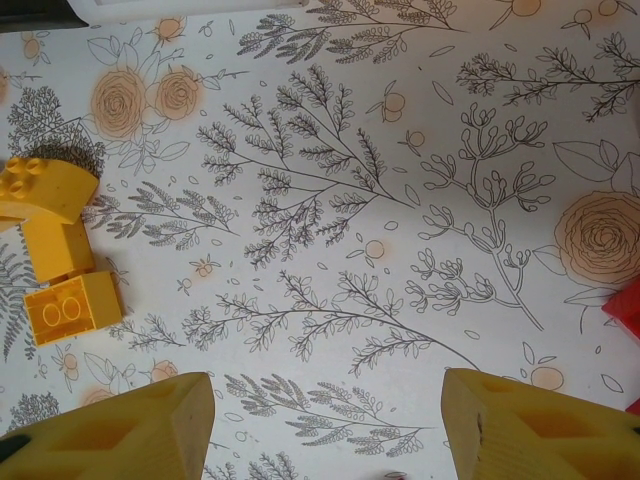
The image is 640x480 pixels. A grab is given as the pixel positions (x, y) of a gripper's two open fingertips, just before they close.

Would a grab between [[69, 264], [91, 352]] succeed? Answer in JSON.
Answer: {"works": true}

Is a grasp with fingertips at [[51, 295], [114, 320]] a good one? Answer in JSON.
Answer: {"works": false, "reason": "finger_hits_object"}

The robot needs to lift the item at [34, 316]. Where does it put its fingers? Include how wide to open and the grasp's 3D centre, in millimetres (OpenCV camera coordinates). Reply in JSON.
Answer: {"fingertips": [[73, 263], [97, 348]], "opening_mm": 54, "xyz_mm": [-145, 40, 236]}

